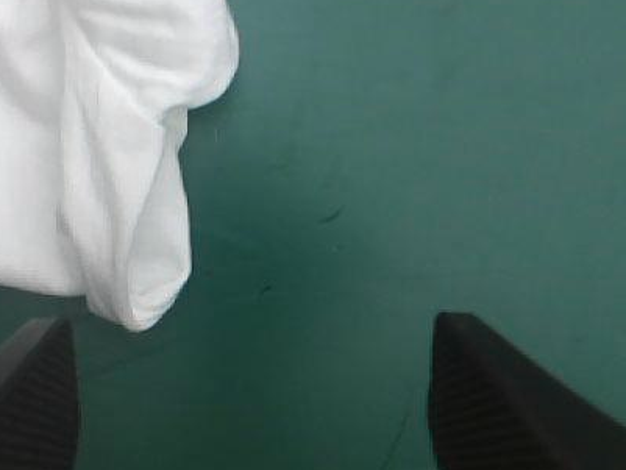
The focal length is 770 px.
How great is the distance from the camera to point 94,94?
226 millimetres

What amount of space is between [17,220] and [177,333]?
6.2cm

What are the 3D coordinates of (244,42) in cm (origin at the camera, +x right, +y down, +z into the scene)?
(-2.2, -6.2, 24.5)

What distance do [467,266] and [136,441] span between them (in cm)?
12.0

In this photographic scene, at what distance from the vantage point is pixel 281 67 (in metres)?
0.247

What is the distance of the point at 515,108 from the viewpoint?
257mm

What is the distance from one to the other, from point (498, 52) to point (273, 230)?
93 mm

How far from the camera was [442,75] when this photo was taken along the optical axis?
25.3 centimetres

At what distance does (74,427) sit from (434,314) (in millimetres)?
157

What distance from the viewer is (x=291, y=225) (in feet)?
0.823

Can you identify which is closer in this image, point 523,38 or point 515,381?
point 515,381

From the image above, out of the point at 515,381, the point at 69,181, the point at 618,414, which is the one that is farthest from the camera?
the point at 618,414

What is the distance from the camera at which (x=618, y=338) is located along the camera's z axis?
0.871 feet

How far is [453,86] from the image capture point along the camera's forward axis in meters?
0.254

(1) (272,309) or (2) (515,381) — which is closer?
(2) (515,381)

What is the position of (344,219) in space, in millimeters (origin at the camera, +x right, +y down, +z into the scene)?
(10, -5, 253)

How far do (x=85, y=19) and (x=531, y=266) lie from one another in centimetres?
16.3

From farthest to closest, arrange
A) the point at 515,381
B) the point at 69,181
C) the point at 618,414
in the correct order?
the point at 618,414, the point at 69,181, the point at 515,381

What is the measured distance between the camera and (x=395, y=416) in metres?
0.258

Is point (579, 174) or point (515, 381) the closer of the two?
point (515, 381)

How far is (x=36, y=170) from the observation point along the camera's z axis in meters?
0.236

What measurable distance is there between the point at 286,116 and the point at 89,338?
0.313 feet

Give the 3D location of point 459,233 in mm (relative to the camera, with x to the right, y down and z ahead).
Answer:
(47, -1, 257)
